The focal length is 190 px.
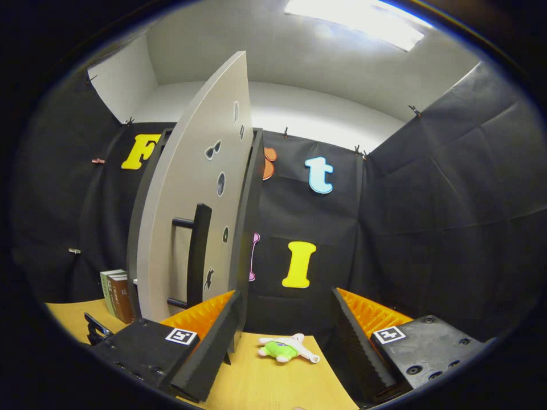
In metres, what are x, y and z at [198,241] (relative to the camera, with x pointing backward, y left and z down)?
(-0.152, 0.067, 0.036)

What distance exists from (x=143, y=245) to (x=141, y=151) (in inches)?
45.76

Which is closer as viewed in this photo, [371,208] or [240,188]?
[240,188]

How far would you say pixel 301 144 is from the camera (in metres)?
1.11

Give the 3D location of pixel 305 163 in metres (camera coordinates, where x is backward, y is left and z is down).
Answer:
(-1.074, -0.190, -0.290)

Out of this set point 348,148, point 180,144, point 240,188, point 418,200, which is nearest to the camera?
point 180,144

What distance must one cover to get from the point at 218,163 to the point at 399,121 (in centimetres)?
248.4

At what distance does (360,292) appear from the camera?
822mm

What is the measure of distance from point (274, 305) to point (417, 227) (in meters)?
0.87

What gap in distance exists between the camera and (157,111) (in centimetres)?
130.9

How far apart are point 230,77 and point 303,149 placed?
93.1cm

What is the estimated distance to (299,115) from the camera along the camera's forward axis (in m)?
1.46

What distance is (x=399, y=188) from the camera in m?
0.76

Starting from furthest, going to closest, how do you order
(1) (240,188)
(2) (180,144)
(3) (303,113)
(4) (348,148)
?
(3) (303,113), (4) (348,148), (1) (240,188), (2) (180,144)

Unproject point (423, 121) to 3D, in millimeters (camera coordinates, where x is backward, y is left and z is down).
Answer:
(-596, -739, -489)

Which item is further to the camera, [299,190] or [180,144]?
[299,190]

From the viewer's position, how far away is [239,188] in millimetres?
468

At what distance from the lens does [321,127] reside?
4.612 ft

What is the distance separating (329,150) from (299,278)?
0.93 metres

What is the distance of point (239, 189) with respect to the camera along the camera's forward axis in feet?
1.51

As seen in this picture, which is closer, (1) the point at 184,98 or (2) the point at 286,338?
(2) the point at 286,338

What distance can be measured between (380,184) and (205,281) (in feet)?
3.31

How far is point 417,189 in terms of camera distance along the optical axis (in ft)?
2.08
